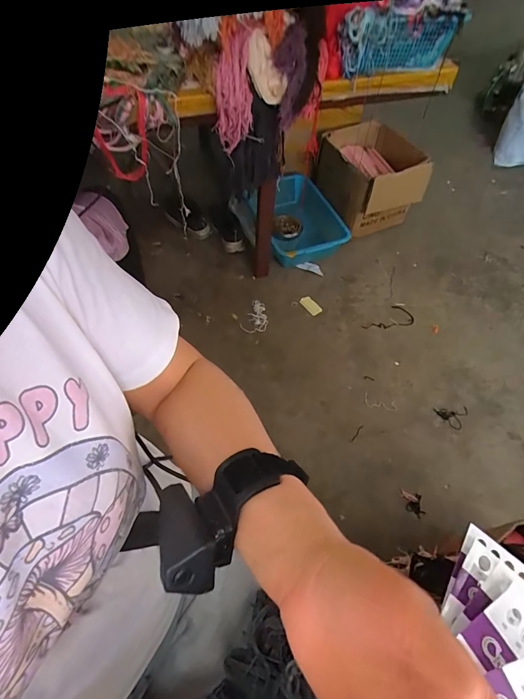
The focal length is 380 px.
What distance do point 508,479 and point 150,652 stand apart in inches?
42.05

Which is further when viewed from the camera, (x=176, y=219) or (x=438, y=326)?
(x=176, y=219)

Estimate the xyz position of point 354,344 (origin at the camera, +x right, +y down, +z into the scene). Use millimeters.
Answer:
(317, -16, 1294)

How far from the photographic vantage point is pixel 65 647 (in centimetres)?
28.9

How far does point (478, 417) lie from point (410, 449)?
259 millimetres

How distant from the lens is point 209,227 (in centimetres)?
157.2

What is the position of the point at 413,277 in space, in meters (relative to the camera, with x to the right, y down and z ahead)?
(0.592, -0.280, 1.471)

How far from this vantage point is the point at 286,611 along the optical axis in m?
0.192

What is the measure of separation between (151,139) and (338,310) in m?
0.804

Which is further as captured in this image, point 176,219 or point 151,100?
point 176,219

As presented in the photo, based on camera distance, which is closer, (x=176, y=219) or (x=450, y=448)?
(x=450, y=448)

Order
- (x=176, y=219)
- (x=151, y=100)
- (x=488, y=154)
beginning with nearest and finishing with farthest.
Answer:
1. (x=151, y=100)
2. (x=176, y=219)
3. (x=488, y=154)

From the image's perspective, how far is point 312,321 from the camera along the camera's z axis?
1.354m

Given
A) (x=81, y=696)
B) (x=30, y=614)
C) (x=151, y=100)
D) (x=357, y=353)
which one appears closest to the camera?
(x=30, y=614)

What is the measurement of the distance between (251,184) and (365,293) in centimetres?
58.0

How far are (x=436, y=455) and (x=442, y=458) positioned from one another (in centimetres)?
1.8

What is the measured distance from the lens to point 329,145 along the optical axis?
1.489 metres

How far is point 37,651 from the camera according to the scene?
0.211m

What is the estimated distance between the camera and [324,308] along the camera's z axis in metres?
1.380

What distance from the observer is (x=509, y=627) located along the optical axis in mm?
271

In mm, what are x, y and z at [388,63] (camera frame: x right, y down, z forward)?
(342, -772, 1015)

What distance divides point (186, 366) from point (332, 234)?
1.314 m

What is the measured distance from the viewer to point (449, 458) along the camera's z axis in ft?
3.555
